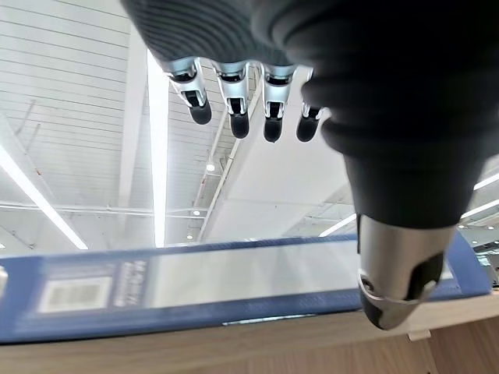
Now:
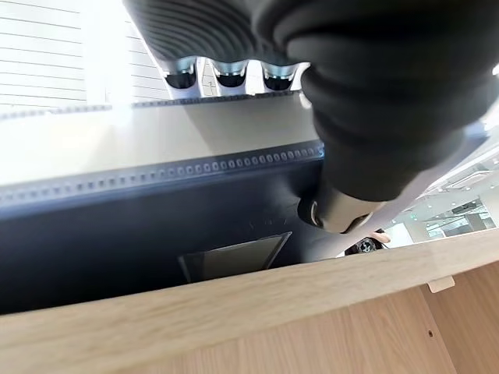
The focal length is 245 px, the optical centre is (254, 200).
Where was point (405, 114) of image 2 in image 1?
on the gripper
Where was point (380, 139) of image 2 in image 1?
on the gripper
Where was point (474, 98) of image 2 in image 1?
on the gripper
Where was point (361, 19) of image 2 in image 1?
on the gripper
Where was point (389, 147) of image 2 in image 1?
on the gripper
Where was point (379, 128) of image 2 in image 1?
on the gripper
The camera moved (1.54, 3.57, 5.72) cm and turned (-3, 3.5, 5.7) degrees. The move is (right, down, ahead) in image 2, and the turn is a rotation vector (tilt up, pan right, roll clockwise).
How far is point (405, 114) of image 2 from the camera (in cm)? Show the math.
In image 1: it moves with the camera, so can't triangulate
Estimated depth ≈ 5.5 cm
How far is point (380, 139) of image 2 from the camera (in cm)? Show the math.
In image 1: it moves with the camera, so can't triangulate
Estimated depth ≈ 6.2 cm
